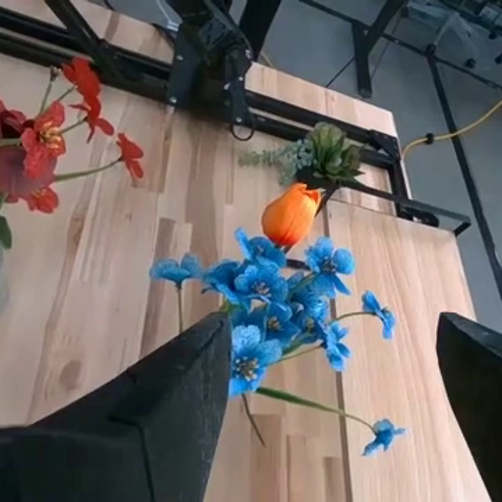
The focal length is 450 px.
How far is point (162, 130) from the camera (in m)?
0.69
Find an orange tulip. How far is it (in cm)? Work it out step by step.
Position in the image: (287, 215)
Edge pixels: (278, 199), (308, 230)
Span in pixels = sqrt((308 - 278)**2 + (230 - 199)**2) = 43 px
Physical span ~ 2.9 cm
Depth = focal length * physical span / span in pixels = 450 * 2.9 / 43 = 30.3 cm
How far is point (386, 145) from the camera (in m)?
0.89
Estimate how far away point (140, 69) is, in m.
0.72
